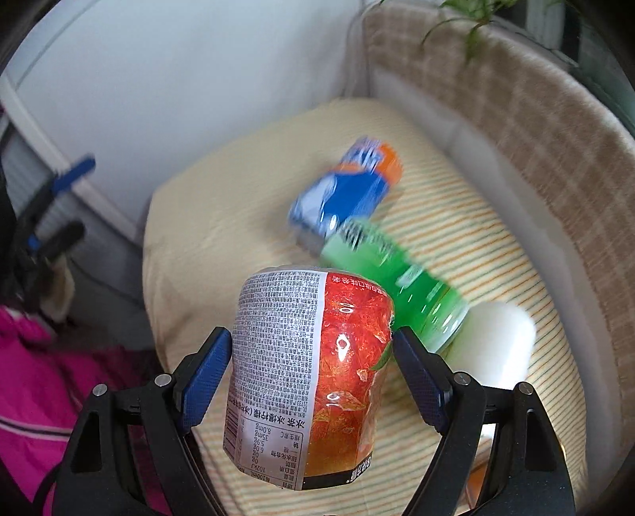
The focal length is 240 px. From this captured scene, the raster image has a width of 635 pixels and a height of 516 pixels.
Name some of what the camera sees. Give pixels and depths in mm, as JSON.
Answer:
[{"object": "cup", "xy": [496, 344], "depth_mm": 123}, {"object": "striped cushion", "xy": [222, 166], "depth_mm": 340}]

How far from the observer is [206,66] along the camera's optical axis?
27.4 centimetres

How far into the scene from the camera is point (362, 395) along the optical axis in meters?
0.086

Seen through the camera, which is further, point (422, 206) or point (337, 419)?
point (422, 206)

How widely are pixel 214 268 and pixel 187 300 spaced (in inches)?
1.90

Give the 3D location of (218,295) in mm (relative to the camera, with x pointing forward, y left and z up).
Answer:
(245, 101, -34)

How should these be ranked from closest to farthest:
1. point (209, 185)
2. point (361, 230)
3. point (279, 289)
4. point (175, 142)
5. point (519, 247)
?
point (279, 289)
point (361, 230)
point (519, 247)
point (209, 185)
point (175, 142)

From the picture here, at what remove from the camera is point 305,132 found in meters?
0.344

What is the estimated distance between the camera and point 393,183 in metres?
0.235

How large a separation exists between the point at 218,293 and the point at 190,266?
0.190 ft

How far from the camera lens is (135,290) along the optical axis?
0.684m

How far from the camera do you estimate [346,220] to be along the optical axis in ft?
0.634

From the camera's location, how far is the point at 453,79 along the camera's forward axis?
204 millimetres

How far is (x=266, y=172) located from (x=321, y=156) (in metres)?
0.078

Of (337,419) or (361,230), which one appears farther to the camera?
(361,230)

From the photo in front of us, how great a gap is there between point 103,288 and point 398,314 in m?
0.891

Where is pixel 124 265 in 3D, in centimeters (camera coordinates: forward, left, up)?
(56.7, 56.0, -0.4)

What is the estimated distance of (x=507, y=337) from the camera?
0.398 ft
